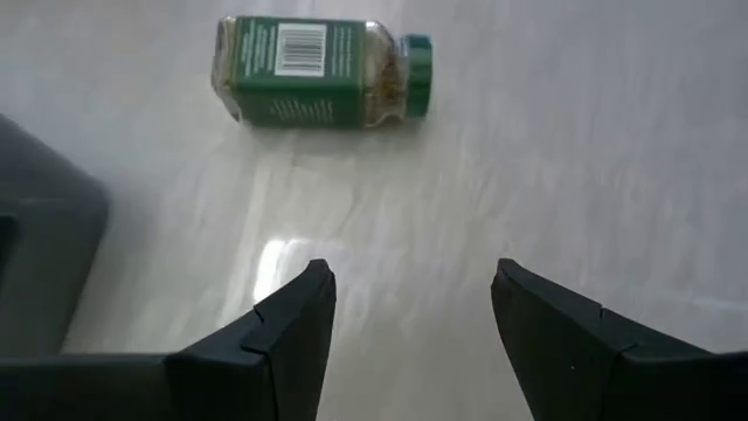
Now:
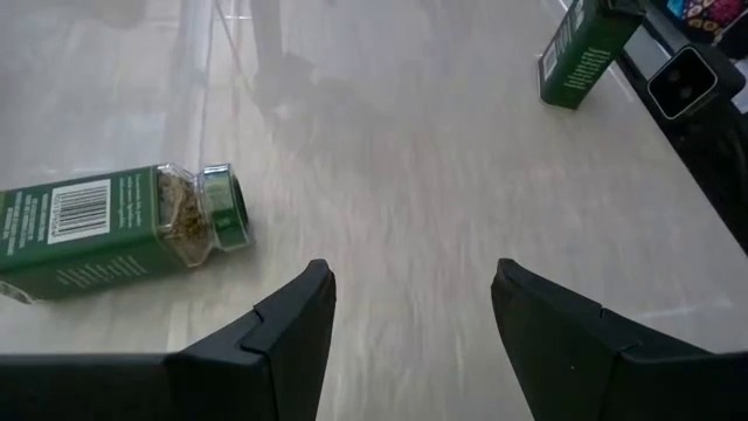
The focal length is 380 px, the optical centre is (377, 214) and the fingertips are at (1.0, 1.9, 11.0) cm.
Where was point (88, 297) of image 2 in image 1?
[280, 130]
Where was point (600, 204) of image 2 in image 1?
out of view
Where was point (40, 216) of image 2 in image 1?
[269, 47]
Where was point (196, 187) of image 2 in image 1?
[396, 51]
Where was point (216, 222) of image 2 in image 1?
[411, 92]
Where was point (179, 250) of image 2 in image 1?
[367, 109]
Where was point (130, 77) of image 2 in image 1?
out of view
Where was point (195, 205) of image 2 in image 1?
[392, 69]
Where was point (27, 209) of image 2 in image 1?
[259, 38]
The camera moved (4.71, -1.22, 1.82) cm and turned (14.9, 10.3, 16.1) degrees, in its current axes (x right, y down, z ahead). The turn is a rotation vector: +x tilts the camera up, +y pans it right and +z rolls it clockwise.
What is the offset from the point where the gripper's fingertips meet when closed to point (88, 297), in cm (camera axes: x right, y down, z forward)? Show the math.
Match in image 1: (280, 130)
Lens distortion: small
Without the rotation = (280, 130) rotated by (-14.9, -10.3, -16.1) degrees = (198, 269)
Disparity in x = 198 - 88 = 110 px
Pixels from centre = 198 - 377 = -179 px
Depth = (focal length * move right - pixels from centre * move ahead) / disparity = (380 * 4.71 - (-179) * 1.82) / 110 = (1789.8 - (-325.78)) / 110 = 2115.58 / 110 = 19.2 cm
Right of the camera: about -14.8 cm
Down from the camera: about 4.3 cm
From the fingertips = (right, down, depth) - fingertips = (-14.8, 4.3, 19.2) - (1.0, 1.9, 11.0) = (-15.8, 2.4, 8.2) cm
Between the fingers? no
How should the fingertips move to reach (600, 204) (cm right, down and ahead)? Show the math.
Match in image 1: out of view, so can't triangulate
Depth: about 26.0 cm
Right of the camera = (x - centre x) * depth / focal length = (600 - 377) * 26.0 / 380 = 15.3 cm
Down from the camera = (y - centre y) * depth / focal length = (204 - 214) * 26.0 / 380 = -0.7 cm
From the fingertips = (right, down, depth) - fingertips = (15.3, -0.7, 26.0) - (1.0, 1.9, 11.0) = (14.3, -2.6, 15.0) cm
Between the fingers? no
